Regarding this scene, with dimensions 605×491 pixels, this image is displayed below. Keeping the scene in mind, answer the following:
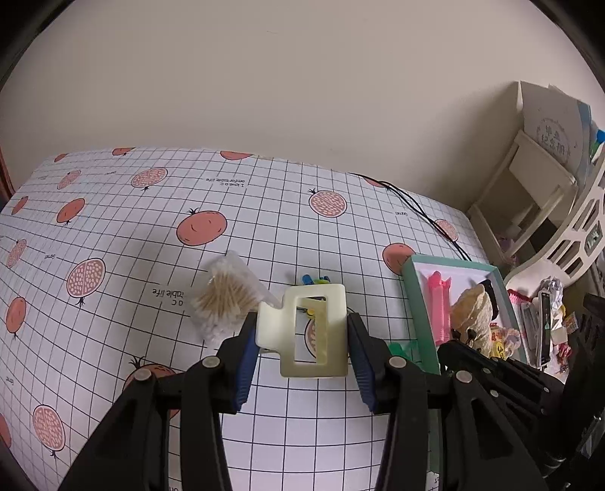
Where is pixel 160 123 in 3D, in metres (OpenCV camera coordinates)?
(-0.337, -0.327, 0.408)

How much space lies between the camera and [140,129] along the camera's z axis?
16.15 inches

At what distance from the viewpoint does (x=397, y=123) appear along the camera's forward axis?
0.41 m

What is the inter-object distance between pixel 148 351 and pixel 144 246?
141mm

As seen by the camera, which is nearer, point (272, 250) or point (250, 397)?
point (250, 397)

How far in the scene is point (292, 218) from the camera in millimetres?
333

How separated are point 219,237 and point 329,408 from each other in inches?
9.43

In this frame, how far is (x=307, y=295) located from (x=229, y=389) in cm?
6.7

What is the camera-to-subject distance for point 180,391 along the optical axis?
6.3cm

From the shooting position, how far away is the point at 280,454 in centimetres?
15.6

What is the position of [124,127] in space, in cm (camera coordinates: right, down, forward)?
(-45.6, -34.4, 39.6)

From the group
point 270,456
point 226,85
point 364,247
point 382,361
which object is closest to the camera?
point 382,361

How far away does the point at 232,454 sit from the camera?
14.7 centimetres

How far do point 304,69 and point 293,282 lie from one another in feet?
1.30

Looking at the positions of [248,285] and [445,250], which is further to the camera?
[445,250]

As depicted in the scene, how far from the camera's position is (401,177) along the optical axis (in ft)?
1.68

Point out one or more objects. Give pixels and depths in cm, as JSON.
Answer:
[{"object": "tray", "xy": [412, 298], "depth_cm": 27.5}]

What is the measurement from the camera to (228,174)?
37.1cm
